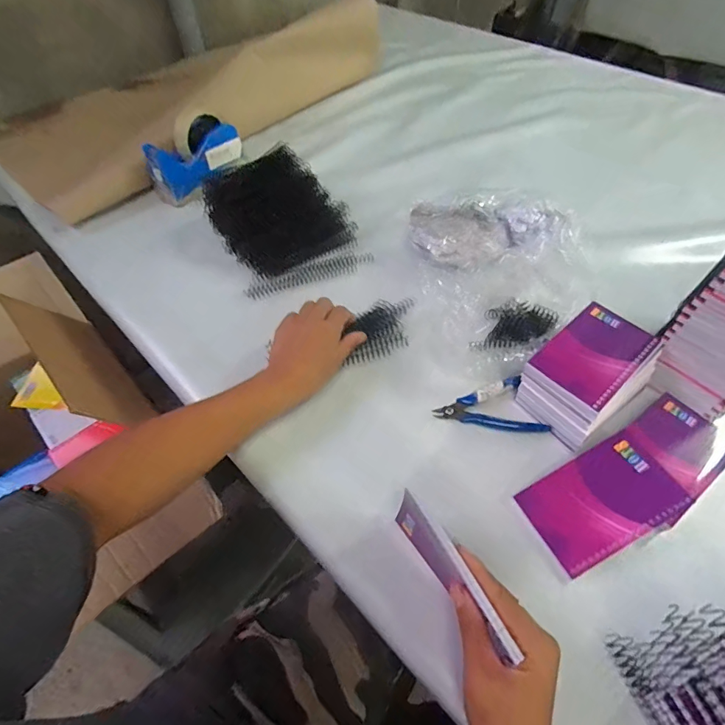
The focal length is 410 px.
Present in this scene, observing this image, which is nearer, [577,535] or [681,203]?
[577,535]

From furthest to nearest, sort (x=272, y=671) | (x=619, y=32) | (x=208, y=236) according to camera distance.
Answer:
1. (x=619, y=32)
2. (x=208, y=236)
3. (x=272, y=671)

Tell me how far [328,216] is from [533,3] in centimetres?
139.7

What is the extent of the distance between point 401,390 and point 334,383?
77 millimetres

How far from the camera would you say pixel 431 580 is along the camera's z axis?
1.220ft

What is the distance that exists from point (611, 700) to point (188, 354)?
616 mm

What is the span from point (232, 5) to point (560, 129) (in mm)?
914

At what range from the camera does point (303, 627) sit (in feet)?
1.482

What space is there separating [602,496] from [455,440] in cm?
14.0

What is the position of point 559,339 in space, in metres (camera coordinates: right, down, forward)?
(0.206, -0.024, 0.428)

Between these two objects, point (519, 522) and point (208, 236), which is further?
point (208, 236)

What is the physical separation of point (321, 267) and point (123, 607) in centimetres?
78.3

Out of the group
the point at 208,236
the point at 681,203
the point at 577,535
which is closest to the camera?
the point at 577,535

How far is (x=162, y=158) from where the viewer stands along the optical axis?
64.6cm

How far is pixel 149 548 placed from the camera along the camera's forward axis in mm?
526

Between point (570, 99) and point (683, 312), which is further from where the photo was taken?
point (570, 99)

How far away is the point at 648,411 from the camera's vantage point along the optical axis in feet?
1.421

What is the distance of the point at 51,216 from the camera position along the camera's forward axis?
636 mm

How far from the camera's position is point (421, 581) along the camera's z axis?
14.68 inches

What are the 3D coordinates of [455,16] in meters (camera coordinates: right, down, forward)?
(0.383, -1.419, 1.672)

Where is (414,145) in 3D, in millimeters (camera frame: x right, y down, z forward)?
(105, -438, 826)

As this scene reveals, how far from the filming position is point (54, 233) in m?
0.634

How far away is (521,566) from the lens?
363mm
